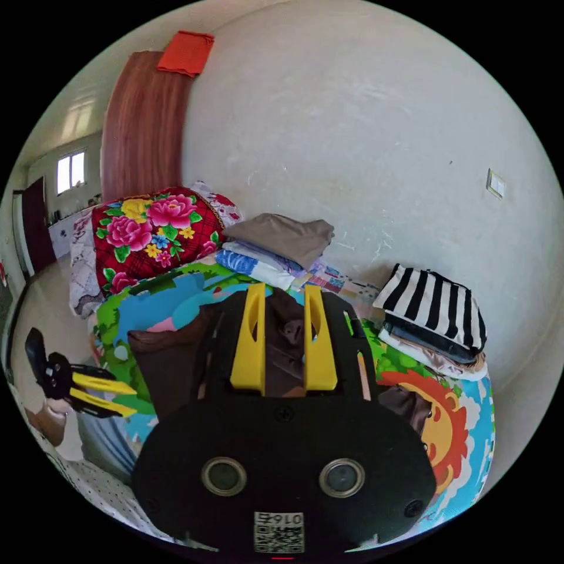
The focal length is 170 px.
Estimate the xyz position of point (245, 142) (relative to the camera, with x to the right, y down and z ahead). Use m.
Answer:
(-0.242, -0.898, 0.783)

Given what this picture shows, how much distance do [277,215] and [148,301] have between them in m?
0.721

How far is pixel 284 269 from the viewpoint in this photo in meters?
0.676

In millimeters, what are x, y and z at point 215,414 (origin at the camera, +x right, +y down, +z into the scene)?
(-23, 42, 43)

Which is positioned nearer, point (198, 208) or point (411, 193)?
point (411, 193)

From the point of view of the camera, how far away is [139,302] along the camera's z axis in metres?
0.480

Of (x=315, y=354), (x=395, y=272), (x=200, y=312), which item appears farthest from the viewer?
(x=395, y=272)

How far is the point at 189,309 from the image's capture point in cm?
51.6

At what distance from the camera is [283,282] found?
0.662 m

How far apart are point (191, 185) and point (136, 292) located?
94.3cm

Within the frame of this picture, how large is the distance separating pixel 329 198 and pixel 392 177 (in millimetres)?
319

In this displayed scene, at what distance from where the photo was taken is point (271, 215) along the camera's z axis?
829mm

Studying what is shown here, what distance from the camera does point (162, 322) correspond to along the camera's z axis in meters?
0.443

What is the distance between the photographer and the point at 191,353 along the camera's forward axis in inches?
14.69

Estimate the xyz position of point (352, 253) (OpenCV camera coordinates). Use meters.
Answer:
(0.348, -0.175, 0.806)

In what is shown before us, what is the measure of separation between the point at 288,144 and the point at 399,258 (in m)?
0.816

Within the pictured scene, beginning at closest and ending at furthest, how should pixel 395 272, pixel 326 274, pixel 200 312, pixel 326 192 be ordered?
pixel 200 312 < pixel 395 272 < pixel 326 192 < pixel 326 274

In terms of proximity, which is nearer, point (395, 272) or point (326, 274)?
point (395, 272)

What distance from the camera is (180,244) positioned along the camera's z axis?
0.702m

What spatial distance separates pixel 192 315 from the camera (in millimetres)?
498

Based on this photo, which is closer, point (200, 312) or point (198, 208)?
point (200, 312)

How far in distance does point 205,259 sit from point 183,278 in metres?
0.193

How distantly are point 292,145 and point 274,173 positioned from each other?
0.617 ft
